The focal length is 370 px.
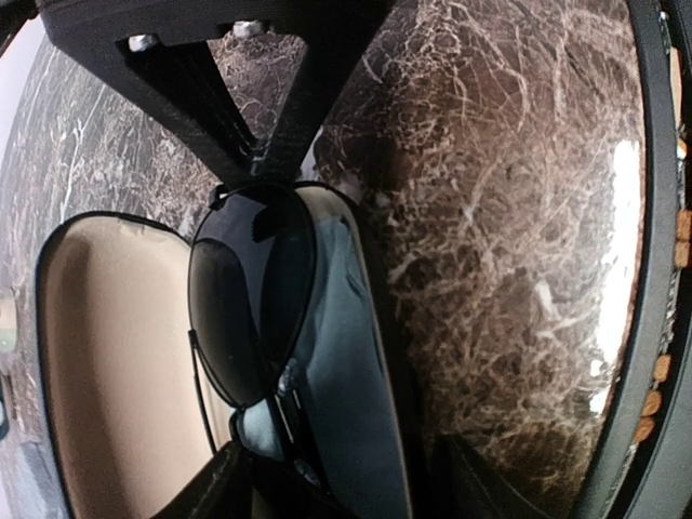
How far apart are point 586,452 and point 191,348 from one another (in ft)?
0.410

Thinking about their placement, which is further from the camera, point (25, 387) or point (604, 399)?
point (25, 387)

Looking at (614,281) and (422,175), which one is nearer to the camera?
(614,281)

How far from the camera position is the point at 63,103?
0.267 meters

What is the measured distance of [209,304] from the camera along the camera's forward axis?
0.110 meters

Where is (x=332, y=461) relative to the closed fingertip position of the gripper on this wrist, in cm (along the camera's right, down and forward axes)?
(-0.4, 0.2, 0.2)

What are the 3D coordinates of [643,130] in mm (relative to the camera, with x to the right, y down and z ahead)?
(88, -38, 76)

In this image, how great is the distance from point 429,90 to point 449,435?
0.349 ft

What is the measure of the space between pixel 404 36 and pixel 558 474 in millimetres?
149

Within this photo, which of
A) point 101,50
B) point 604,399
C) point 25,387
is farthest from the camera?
point 25,387

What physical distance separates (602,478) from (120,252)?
0.157 m

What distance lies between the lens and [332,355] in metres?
0.101

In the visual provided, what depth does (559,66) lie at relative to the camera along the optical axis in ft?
0.290

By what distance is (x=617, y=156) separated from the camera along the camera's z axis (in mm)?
81

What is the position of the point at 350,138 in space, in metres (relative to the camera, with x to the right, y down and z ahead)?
(0.005, -0.041, 0.120)

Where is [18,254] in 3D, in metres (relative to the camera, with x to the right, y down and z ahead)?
(-0.337, -0.007, 0.293)

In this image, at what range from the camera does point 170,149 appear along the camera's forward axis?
166 mm

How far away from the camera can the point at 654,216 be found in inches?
2.95

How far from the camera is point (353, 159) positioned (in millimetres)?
119

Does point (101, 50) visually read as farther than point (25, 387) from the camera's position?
No

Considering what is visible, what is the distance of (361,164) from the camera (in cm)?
11.7

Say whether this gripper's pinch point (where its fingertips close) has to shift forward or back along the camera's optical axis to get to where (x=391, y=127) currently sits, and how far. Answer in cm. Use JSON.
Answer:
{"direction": "forward", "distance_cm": 2.1}

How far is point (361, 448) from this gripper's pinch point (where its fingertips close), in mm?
5

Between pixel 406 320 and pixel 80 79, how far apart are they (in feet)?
1.126

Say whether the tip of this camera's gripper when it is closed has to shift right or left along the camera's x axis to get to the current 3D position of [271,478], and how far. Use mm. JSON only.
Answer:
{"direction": "left", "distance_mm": 21}

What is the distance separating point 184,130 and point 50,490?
323mm

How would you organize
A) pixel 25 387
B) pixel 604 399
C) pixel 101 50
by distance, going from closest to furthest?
pixel 101 50, pixel 604 399, pixel 25 387
